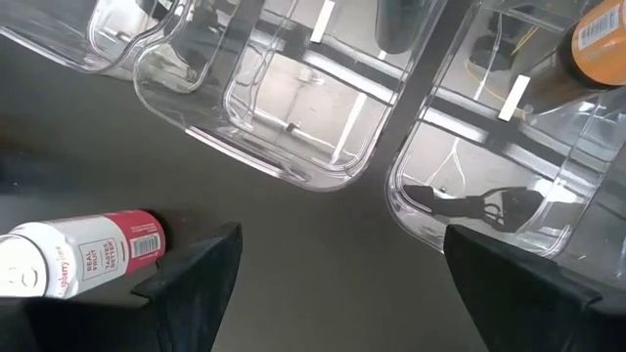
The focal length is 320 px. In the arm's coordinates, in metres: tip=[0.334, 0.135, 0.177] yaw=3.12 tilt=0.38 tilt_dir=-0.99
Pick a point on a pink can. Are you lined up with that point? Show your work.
Pink can: at (83, 256)
Spot straight below the gripper: (370, 188)
Error right in the image ~ -0.195 m
Error up in the image ~ -0.044 m
Image right, in the arm's axes = (cos(yaw), sin(yaw)) = (cos(3.12), sin(3.12)) = (-1.000, 0.022)
Image up, in the arm's axes = (-sin(yaw), cos(yaw)) = (-0.022, -1.000)
Move = error right * image right + error up * image up = -0.195 * (-1.000, 0.022) + (-0.044) * (-0.022, -1.000) = (0.196, 0.040) m
Target = tip + move = (0.334, 0.135) + (0.196, 0.040) = (0.530, 0.175) m
Length of the move = sqrt(0.196**2 + 0.040**2) = 0.200 m
Lined up (within 0.02 m)? 0.200 >= 0.02, so no
